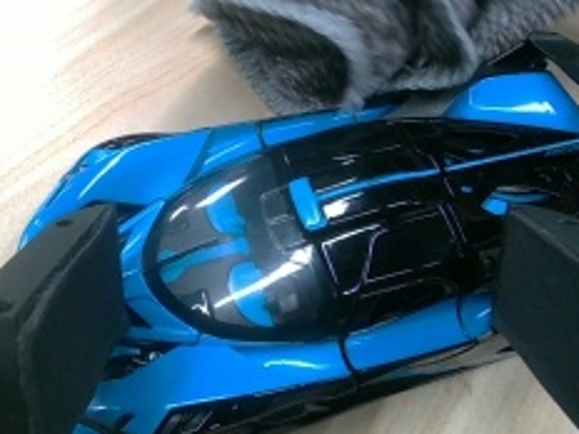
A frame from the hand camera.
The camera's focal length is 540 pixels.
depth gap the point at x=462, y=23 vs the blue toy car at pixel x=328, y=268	1.2 in
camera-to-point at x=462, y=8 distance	5.2 in
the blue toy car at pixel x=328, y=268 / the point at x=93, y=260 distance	1.7 in
